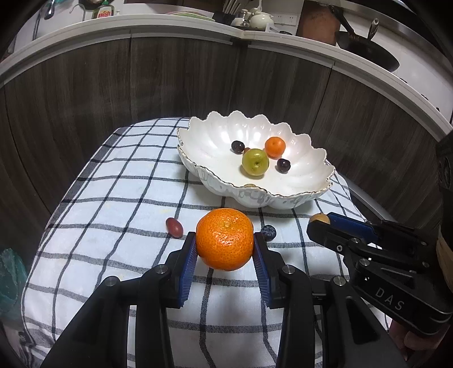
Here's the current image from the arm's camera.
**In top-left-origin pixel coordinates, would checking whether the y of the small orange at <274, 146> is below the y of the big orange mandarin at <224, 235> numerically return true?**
yes

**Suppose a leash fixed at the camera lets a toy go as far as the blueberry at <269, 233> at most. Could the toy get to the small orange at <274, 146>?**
no

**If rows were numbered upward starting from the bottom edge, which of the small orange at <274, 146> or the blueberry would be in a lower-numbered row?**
the blueberry

